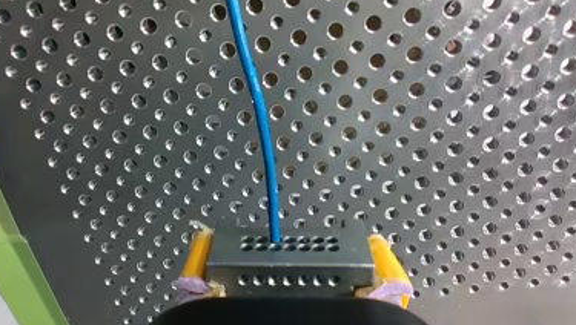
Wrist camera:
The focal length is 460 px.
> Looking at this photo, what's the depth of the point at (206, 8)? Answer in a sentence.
Seen from the camera, the point at (206, 8) lies at a depth of 25.1cm.
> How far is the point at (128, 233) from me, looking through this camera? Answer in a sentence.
The distance between the camera and the point at (128, 233) comes out to 32.2cm.
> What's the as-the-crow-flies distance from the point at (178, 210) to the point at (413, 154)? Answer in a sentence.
The point at (413, 154) lies at a distance from the point at (178, 210) of about 15.9cm.
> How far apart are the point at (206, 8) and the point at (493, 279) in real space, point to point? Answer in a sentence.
As the crow flies, the point at (206, 8) to the point at (493, 279) is 25.6cm.
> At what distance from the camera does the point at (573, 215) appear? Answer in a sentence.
Relative to the camera, the point at (573, 215) sits at a depth of 29.2cm.
